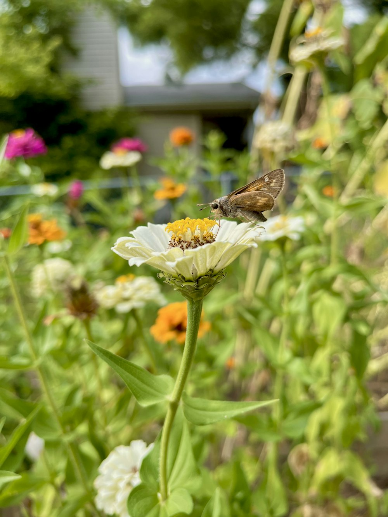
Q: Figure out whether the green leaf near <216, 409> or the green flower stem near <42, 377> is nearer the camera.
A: the green leaf
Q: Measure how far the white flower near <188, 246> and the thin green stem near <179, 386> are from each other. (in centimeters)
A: 6.0 cm
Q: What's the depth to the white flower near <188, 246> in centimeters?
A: 24.6 cm
